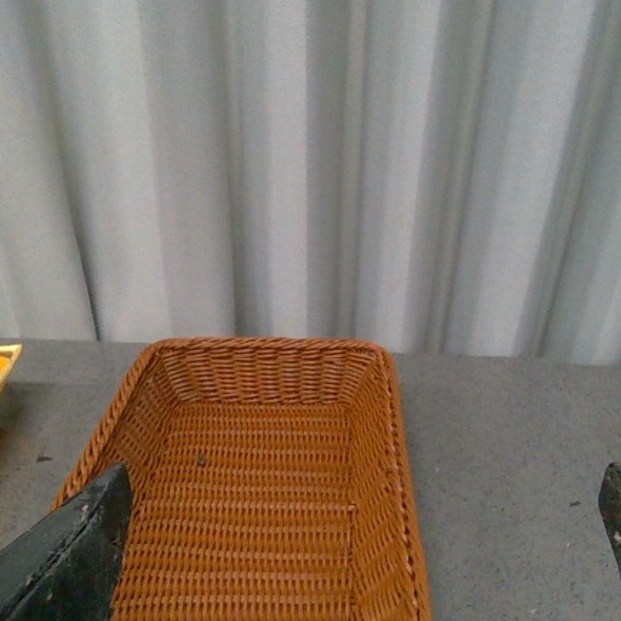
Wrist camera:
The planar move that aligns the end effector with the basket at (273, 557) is 0.033 m to the left and 0.266 m down.
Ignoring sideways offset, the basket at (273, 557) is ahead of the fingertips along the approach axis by 0.204 m.
